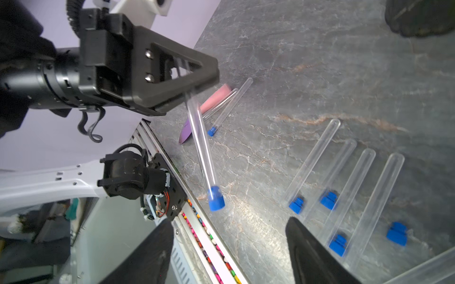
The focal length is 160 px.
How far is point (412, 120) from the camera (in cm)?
20.5
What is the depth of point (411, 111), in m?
0.21
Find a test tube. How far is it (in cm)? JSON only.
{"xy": [304, 172], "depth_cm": 25.6}
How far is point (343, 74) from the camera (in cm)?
26.7
